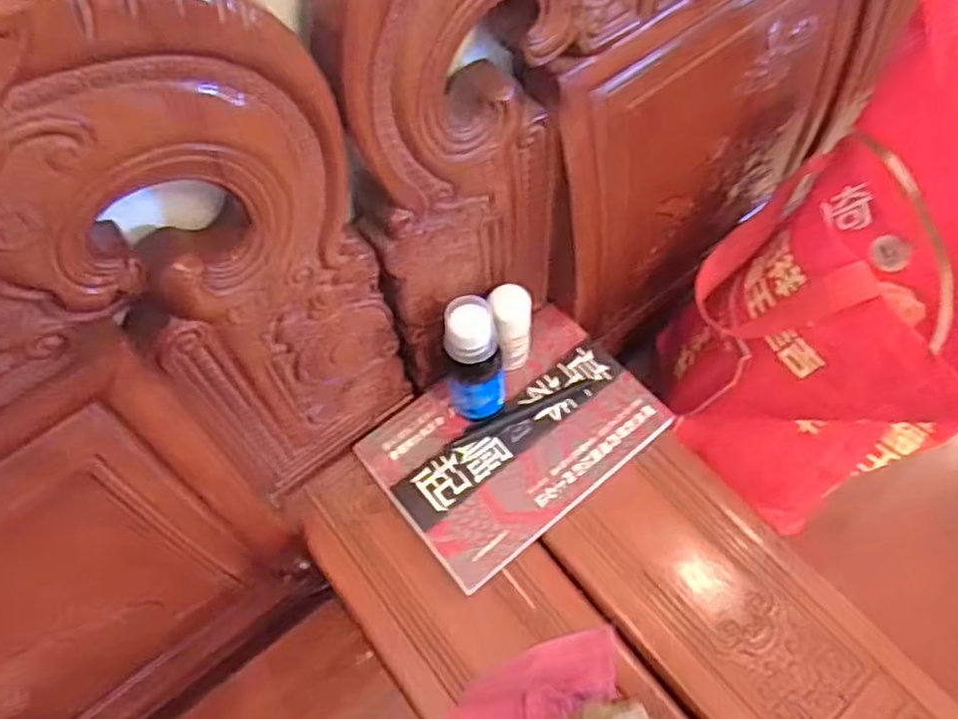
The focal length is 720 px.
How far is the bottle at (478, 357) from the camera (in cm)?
57.7
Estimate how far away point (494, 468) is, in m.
0.610
